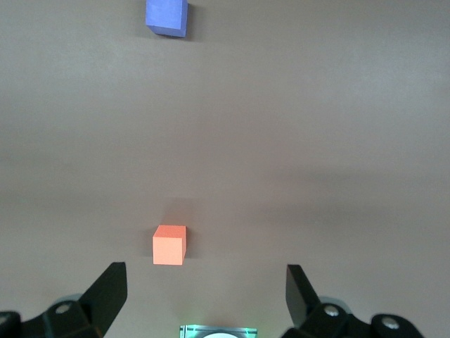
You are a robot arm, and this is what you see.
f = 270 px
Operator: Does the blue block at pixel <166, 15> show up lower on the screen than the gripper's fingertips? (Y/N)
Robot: N.
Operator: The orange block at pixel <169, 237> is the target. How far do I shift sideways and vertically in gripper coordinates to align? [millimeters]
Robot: You'd move 104 mm left and 126 mm down.
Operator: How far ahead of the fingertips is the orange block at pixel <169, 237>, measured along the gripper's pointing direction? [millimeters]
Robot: Around 390 mm to go.
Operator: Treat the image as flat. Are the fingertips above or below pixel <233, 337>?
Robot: The fingertips appear above pixel <233, 337> in the image.
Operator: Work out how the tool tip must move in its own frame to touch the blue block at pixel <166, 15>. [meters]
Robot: It's 0.09 m left, 0.29 m up and 0.33 m forward in the gripper's frame.
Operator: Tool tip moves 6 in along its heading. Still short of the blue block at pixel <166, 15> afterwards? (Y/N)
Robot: Y
